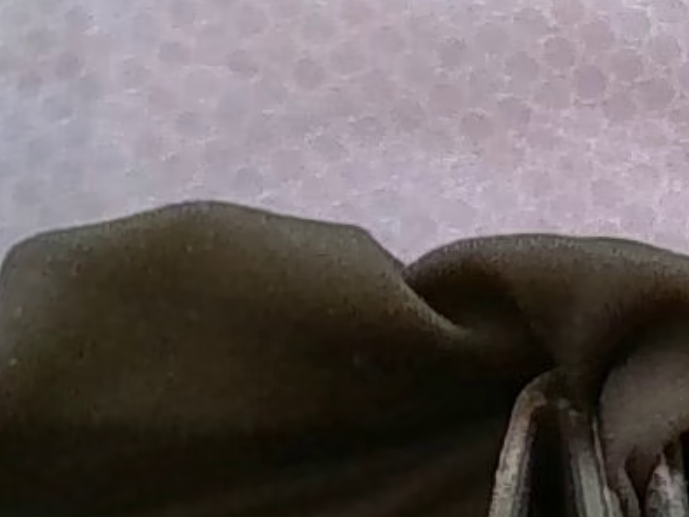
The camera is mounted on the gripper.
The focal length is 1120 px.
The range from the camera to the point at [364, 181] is 216 mm.
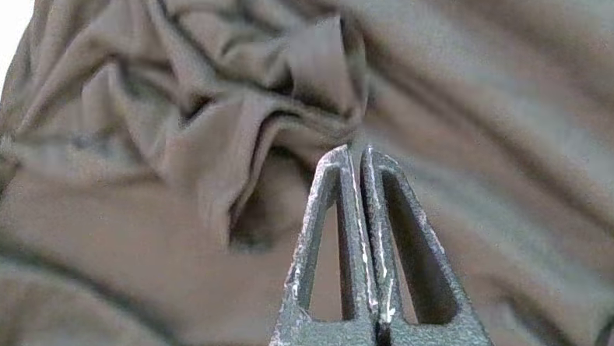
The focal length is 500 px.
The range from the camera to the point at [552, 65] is 174 mm.
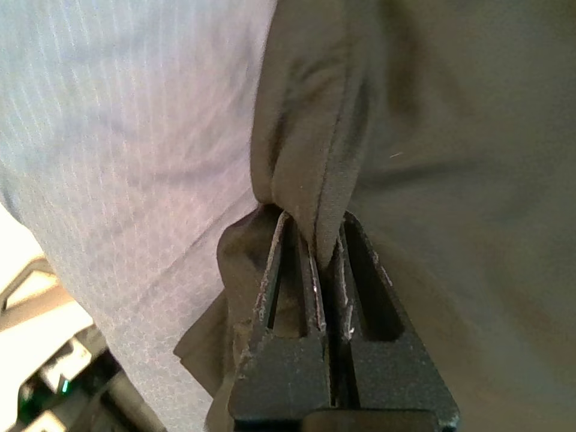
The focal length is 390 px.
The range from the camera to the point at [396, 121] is 142 mm.
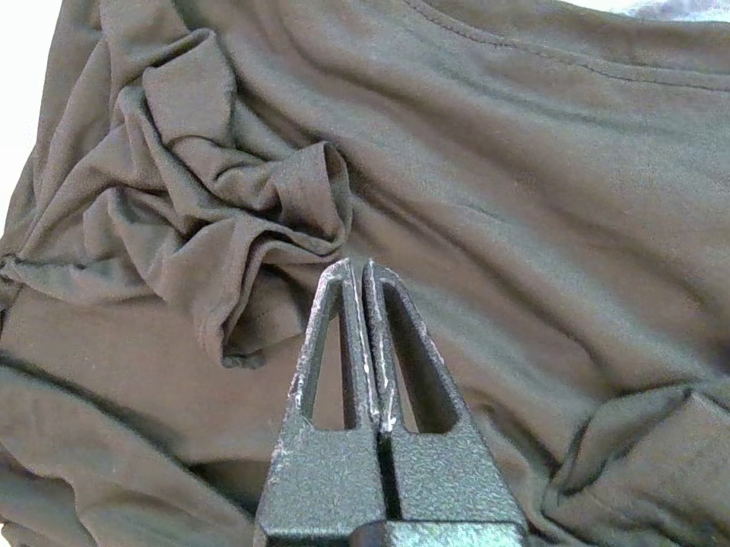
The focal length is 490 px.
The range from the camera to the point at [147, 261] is 217 mm.
